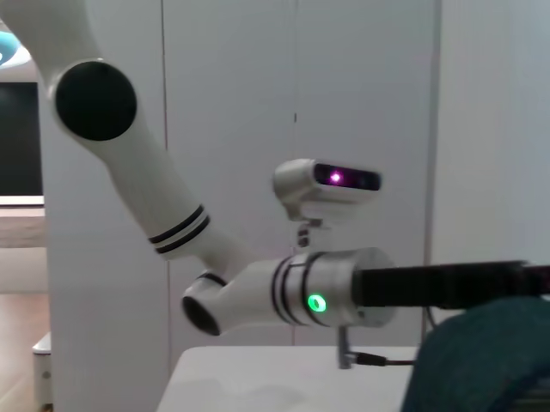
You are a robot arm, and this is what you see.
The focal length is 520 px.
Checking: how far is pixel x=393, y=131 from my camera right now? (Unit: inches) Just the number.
54.8
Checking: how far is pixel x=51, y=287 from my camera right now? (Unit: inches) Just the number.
56.9
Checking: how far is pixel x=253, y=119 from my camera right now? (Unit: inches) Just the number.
55.9
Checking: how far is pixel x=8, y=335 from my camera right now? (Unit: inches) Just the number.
94.6
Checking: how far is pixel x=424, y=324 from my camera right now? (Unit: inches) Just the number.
55.2
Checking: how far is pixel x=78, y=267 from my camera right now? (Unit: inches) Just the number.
56.5
